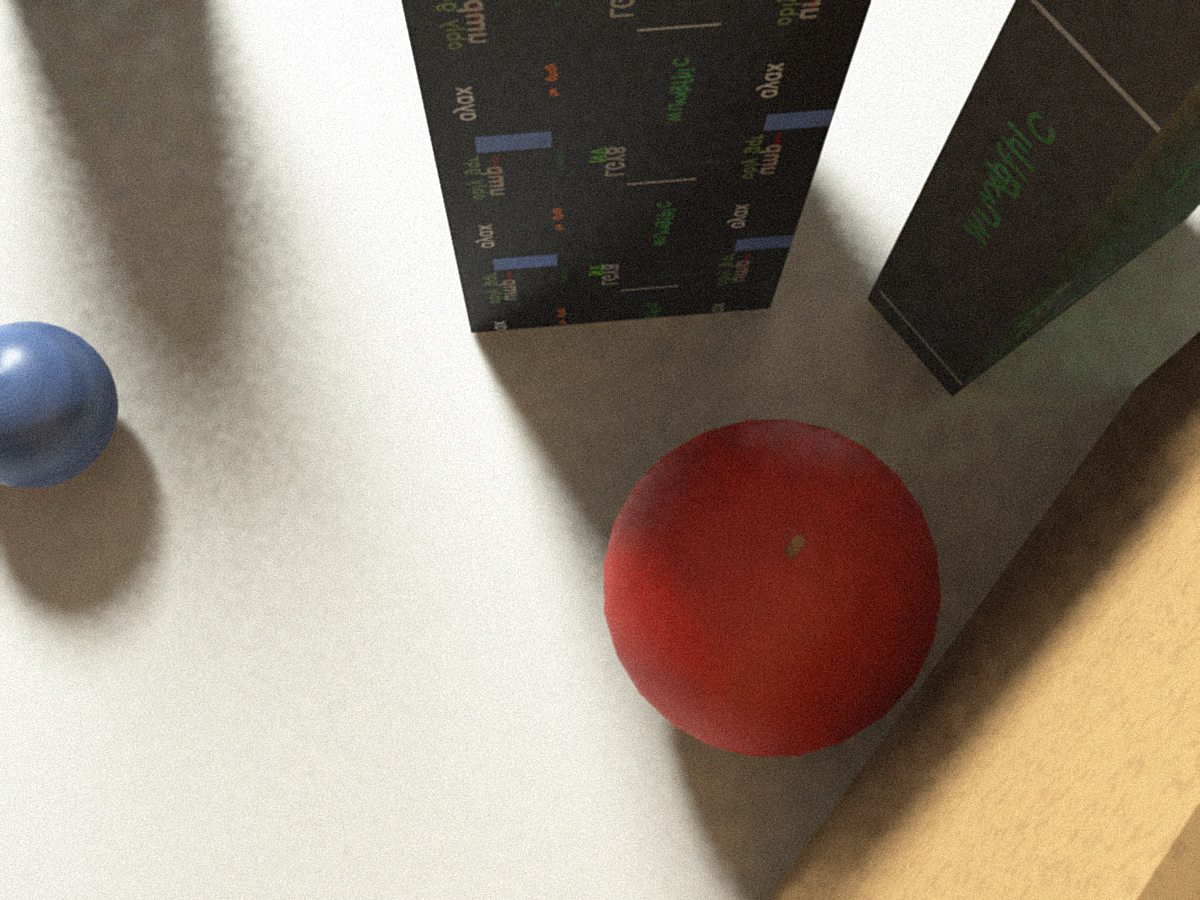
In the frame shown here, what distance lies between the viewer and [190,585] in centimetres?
34.6

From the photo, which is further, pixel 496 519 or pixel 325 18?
pixel 325 18

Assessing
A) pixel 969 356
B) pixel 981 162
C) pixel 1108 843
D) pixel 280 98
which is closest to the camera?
pixel 1108 843

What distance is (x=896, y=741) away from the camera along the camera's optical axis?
0.31 meters

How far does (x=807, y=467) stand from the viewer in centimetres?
29.0

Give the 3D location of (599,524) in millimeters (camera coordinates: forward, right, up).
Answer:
(351, 0, -18)

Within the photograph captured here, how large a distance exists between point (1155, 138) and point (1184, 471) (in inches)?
2.20

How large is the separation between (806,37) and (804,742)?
0.14 meters

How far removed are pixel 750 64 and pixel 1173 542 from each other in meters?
0.11

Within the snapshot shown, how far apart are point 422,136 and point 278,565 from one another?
12.2 centimetres

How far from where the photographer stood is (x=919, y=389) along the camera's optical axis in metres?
0.36

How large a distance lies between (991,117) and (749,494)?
0.09 meters

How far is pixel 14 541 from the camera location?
34.9 cm

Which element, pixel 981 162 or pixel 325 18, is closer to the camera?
pixel 981 162

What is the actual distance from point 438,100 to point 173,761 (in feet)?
0.57

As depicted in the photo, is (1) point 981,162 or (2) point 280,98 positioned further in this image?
(2) point 280,98

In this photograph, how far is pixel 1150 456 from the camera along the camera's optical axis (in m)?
0.27

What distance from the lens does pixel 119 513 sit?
351mm

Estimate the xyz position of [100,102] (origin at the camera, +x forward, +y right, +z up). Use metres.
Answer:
(0.383, -0.135, 0.094)

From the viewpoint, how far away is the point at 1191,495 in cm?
20.8

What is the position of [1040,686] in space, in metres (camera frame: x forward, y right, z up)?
(0.212, 0.066, -0.035)

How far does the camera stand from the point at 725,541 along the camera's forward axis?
282 millimetres

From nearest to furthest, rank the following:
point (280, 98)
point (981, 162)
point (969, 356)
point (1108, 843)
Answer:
point (1108, 843) < point (981, 162) < point (969, 356) < point (280, 98)
